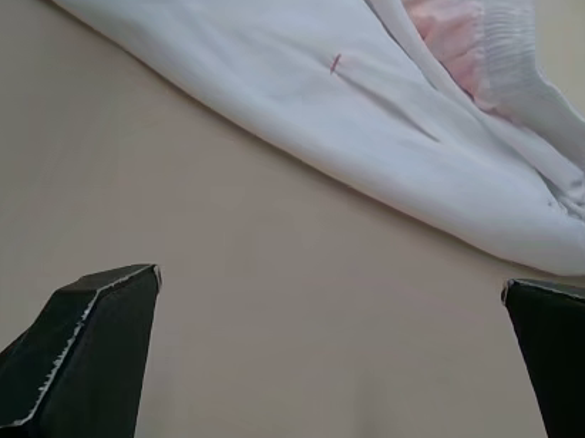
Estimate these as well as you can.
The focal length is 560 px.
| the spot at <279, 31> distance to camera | 284 mm |
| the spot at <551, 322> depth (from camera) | 85 mm |
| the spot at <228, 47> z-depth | 264 mm |
